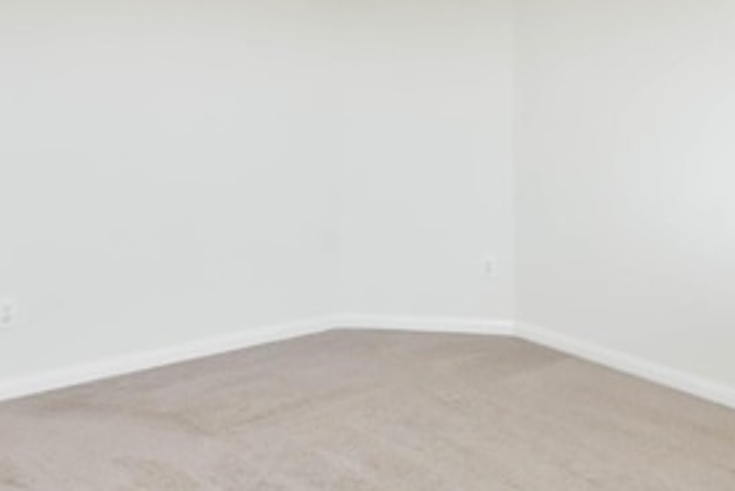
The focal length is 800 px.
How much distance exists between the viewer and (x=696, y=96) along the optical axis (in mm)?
3337

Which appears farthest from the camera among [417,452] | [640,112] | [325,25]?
[325,25]

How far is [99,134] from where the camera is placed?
11.8 ft

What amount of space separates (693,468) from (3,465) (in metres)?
2.33

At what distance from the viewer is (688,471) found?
280 centimetres

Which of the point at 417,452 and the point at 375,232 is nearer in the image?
the point at 417,452

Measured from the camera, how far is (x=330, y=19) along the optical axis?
423 cm

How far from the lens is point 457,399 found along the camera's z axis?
3444mm

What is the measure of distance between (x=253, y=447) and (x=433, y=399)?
819 millimetres

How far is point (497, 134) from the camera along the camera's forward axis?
4.24m

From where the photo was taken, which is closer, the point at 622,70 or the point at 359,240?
the point at 622,70

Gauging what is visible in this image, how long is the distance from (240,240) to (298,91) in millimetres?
841

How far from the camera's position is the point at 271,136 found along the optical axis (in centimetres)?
416

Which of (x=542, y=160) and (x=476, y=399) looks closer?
(x=476, y=399)

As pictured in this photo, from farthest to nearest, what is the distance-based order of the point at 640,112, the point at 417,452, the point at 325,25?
the point at 325,25 → the point at 640,112 → the point at 417,452

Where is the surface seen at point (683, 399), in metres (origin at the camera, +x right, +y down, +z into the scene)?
(1.32, 0.62, 3.45)

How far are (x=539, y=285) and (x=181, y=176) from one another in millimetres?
1905

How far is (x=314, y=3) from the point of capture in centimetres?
418

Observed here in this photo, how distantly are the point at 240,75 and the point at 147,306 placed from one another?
1211 mm

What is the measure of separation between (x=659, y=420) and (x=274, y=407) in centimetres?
151

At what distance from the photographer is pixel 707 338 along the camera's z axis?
3438mm

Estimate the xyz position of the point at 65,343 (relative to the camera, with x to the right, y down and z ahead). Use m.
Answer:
(-1.34, 0.41, 3.65)

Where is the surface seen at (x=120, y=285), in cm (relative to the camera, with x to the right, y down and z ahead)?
(-114, 16, 377)
